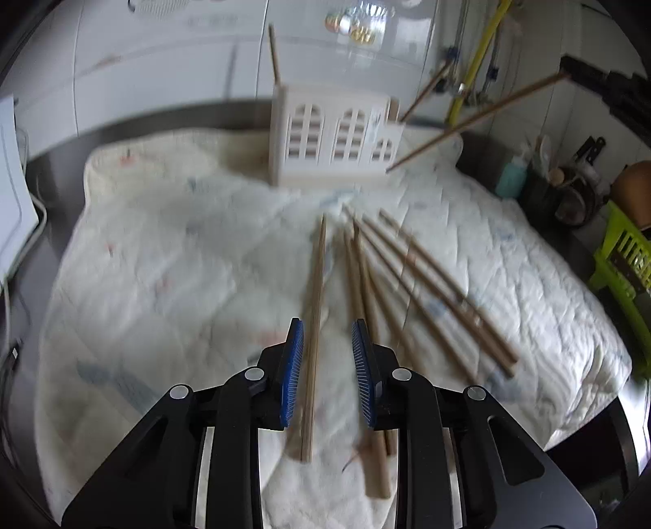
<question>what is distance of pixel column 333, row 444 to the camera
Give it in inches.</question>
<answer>4.7 inches from the camera.</answer>
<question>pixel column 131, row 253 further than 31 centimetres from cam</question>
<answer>Nope.</answer>
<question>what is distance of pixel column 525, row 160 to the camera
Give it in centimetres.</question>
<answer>The depth is 43.8 centimetres.</answer>
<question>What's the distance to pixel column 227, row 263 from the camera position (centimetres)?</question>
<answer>Roughly 21.2 centimetres from the viewpoint.</answer>
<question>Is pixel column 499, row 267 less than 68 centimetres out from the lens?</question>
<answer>Yep.</answer>
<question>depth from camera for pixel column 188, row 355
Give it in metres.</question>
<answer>Depth: 0.144 metres.</answer>
